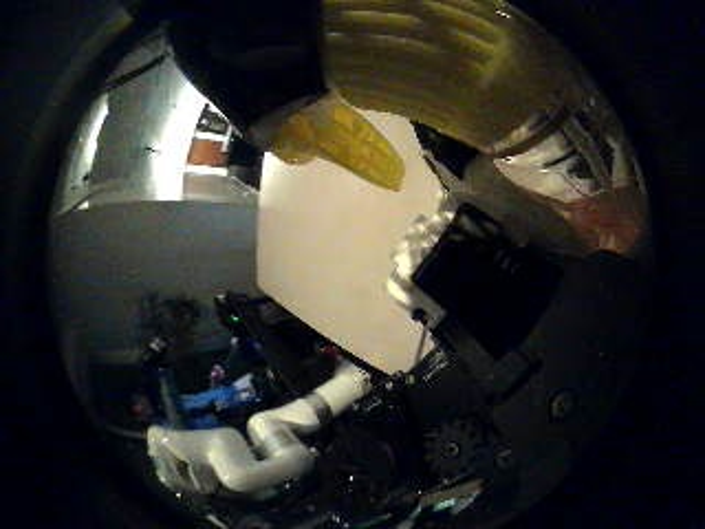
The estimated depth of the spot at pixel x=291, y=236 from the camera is 55.3 centimetres.
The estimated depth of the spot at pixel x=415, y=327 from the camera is 27.1 centimetres.
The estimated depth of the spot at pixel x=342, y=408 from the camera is 34.8 centimetres.
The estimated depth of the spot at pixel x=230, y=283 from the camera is 168.0 centimetres.
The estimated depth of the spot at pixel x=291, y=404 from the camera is 31.4 centimetres.
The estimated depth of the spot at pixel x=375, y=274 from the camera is 32.6 centimetres.
